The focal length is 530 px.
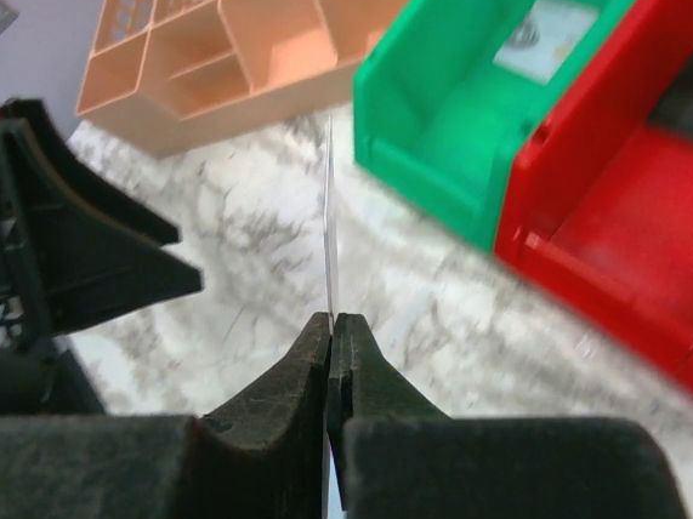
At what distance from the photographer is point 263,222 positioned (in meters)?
0.431

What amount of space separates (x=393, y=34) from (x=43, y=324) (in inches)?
9.63

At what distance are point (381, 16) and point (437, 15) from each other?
0.099 metres

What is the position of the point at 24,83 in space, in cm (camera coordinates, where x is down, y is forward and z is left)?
(-20.4, 61.3, 37.1)

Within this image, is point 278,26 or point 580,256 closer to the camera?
point 580,256

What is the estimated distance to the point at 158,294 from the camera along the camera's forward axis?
28.1cm

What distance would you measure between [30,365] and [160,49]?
1.007 feet

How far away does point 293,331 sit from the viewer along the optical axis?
382mm

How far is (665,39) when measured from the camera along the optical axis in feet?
0.829

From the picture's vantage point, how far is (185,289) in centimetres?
28.8

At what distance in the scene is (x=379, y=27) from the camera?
0.412 metres

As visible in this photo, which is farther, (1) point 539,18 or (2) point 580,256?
(1) point 539,18

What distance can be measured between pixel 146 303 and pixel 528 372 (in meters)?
0.211

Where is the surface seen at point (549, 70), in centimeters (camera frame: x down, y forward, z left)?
(-12.1, 33.2, -13.0)

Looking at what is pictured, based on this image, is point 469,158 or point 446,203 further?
point 469,158

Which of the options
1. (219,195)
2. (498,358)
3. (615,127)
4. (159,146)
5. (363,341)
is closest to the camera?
(363,341)

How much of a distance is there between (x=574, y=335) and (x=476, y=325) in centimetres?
5.6

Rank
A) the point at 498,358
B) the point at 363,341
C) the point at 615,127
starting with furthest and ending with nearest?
the point at 498,358 → the point at 615,127 → the point at 363,341

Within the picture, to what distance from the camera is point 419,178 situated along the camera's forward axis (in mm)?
311

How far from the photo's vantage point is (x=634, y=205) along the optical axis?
0.928 feet

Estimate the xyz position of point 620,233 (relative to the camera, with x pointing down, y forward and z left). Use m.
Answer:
(-0.014, 0.283, -0.150)

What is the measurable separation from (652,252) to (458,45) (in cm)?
17.8

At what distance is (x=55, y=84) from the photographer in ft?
2.078
